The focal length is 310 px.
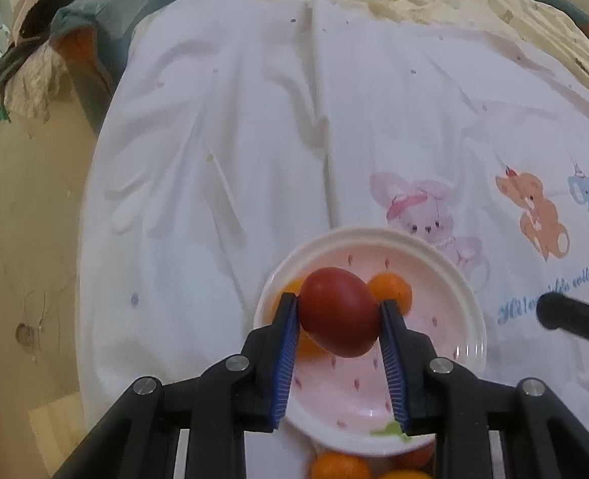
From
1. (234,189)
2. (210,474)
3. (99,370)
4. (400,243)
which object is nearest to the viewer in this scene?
(210,474)

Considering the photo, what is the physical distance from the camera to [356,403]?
0.743ft

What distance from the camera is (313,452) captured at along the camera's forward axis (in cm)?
20.1

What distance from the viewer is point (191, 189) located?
0.30 m

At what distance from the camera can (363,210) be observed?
315 mm

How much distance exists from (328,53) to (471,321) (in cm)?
40.8

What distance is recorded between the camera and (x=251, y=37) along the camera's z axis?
0.46m

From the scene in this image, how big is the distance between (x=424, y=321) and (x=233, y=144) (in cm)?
27.1

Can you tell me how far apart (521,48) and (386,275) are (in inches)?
29.39

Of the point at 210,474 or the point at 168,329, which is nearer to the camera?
the point at 210,474

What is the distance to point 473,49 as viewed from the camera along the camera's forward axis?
514 mm

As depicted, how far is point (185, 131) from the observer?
1.077 feet

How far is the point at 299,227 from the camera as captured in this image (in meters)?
0.30

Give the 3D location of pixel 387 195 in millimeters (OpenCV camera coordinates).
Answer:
(100, -48, 326)

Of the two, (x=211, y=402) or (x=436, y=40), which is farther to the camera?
(x=436, y=40)

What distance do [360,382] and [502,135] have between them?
39.9 centimetres

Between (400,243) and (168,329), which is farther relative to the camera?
(400,243)

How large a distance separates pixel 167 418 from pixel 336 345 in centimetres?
6.5

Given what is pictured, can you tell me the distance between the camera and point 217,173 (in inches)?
12.47

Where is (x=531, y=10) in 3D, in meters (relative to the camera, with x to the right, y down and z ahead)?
(0.835, -0.846, 0.655)

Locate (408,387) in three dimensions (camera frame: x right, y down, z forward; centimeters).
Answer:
(2.8, 3.8, 6.9)

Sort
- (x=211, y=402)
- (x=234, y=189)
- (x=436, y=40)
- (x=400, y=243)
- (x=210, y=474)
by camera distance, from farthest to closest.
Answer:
(x=436, y=40), (x=234, y=189), (x=400, y=243), (x=211, y=402), (x=210, y=474)

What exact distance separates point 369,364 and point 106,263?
10.07 inches
